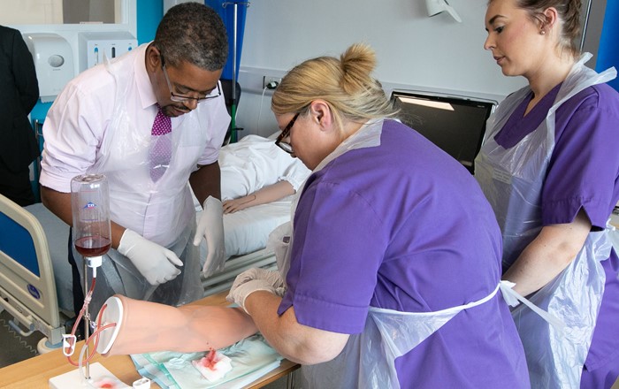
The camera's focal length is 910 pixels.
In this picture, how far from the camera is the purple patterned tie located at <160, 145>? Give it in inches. Depth: 94.4 inches.
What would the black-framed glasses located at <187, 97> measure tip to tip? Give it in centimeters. I'd guess 14.2 centimeters.
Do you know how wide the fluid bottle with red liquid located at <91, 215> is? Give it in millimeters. Looks like 73 millimeters.
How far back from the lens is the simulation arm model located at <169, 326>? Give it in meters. About 1.949 meters.
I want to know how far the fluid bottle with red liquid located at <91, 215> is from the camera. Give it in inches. It's 74.9 inches away.
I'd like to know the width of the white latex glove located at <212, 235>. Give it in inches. My estimate is 3.2 inches.
